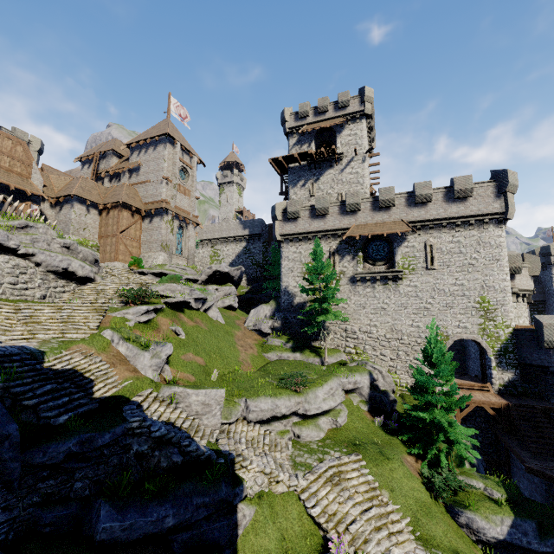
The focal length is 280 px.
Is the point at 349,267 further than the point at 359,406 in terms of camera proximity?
Yes

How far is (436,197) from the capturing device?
24.4 m

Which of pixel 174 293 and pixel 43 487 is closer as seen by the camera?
pixel 43 487

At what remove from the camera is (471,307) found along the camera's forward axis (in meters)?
22.8

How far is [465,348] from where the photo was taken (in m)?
28.9

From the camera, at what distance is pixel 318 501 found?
11773 millimetres

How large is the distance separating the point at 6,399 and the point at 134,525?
559cm

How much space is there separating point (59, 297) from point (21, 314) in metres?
4.93

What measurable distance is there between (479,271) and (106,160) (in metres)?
43.6

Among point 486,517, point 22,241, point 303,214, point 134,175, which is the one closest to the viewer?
point 486,517

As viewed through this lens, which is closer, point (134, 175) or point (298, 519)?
point (298, 519)

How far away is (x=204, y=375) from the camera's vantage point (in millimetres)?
17141

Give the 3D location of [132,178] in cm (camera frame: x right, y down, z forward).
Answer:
(-1777, -1211, 3416)

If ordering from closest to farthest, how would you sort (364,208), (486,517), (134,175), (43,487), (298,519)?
1. (43,487)
2. (298,519)
3. (486,517)
4. (364,208)
5. (134,175)

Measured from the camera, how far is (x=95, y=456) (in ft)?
28.7

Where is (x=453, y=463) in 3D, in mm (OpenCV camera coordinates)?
(9534, 10096, 14992)

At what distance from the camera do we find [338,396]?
17719 mm

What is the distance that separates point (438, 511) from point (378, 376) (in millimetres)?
8643

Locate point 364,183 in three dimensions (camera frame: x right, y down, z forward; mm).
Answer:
(10348, -10960, 32625)

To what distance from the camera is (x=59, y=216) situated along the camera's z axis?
28781mm

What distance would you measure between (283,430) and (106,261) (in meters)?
25.4

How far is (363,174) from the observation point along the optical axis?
32812mm

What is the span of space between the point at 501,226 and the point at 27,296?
34646mm
